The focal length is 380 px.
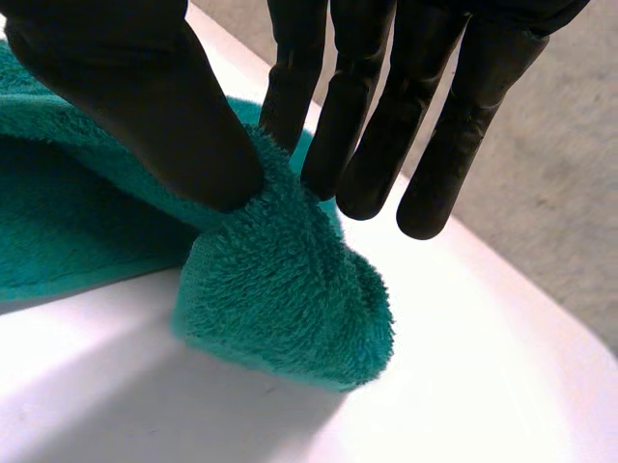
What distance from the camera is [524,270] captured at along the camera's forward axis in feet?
2.087

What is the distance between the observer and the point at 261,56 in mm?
774

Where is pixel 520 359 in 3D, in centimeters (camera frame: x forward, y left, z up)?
(40.3, -23.0, -14.0)

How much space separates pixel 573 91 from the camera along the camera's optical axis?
0.549 metres

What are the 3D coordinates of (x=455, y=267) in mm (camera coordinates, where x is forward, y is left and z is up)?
(497, -196, -52)

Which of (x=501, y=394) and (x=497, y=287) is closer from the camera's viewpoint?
(x=501, y=394)

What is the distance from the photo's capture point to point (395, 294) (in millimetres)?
370

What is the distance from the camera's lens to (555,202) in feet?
1.945

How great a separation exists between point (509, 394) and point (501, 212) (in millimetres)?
368

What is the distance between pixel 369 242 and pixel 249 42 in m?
0.566

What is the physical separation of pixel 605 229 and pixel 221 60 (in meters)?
0.660

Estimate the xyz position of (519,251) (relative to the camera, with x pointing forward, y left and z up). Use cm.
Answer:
(63.5, -36.0, -3.9)

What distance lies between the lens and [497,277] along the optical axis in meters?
0.559

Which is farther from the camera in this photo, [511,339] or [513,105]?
[513,105]

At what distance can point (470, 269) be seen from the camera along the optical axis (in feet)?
1.720

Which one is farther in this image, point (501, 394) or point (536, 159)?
point (536, 159)

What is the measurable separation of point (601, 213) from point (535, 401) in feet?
1.186

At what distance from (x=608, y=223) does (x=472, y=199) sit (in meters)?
0.194

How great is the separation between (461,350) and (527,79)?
445 millimetres

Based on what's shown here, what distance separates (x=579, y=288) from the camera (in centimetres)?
60.5

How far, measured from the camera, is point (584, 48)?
53.1cm
